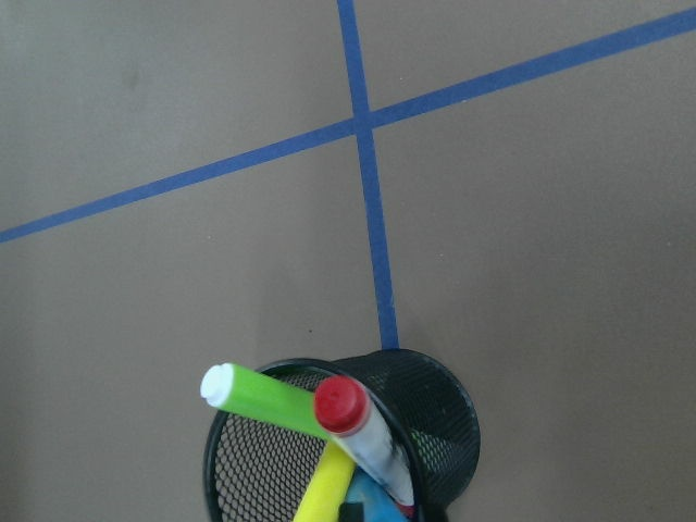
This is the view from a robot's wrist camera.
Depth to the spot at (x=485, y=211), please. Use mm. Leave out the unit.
252
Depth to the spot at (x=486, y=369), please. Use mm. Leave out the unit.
246
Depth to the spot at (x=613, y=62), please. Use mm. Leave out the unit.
231
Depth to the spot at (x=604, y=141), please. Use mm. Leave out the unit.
230
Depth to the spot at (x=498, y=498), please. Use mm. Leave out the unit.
238
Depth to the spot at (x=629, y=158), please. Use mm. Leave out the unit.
225
